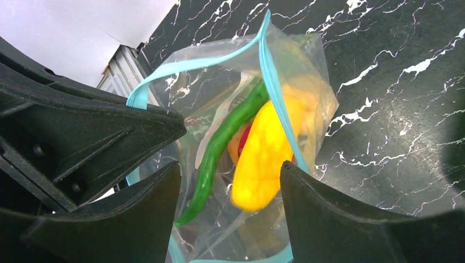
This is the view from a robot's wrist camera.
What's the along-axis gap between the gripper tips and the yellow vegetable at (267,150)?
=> around 1.9 in
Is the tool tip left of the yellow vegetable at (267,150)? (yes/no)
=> yes
